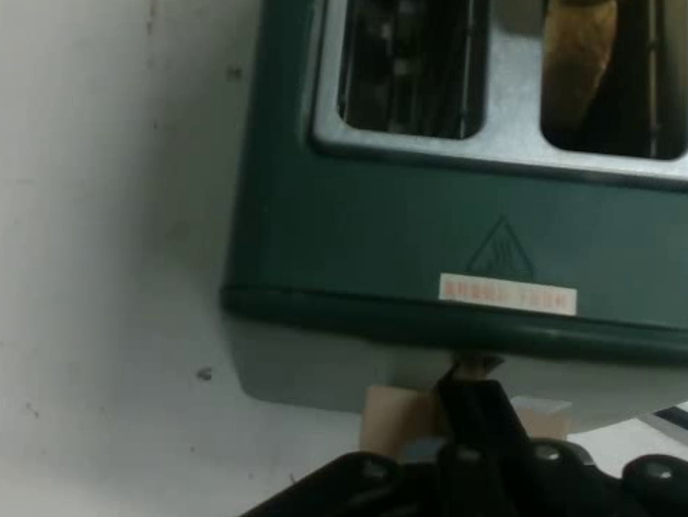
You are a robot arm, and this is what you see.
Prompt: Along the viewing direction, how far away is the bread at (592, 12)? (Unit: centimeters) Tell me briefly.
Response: Roughly 21.0 centimeters.

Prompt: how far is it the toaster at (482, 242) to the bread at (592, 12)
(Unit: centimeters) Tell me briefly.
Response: approx 6.4 centimeters

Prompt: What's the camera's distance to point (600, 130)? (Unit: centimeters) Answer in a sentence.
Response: It's roughly 23.3 centimeters from the lens.

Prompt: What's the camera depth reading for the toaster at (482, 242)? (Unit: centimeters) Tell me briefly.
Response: Somewhere near 19.2 centimeters.

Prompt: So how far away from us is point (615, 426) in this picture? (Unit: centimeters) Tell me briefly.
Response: 34.3 centimeters, roughly.

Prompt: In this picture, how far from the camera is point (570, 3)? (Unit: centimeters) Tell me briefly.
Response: 20.7 centimeters or so.

